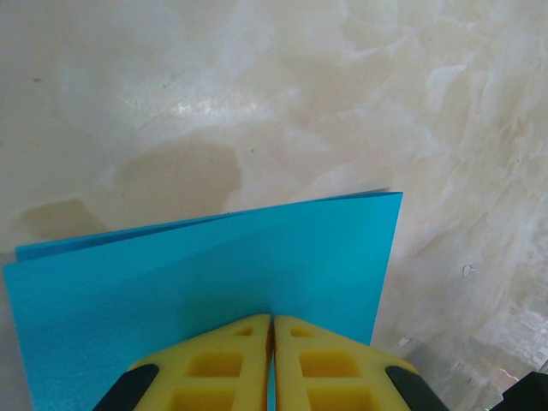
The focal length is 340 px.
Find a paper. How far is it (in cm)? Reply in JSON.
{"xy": [98, 307], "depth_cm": 6.4}
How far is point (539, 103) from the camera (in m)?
0.159
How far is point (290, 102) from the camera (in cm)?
7.6
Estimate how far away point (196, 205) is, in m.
0.070
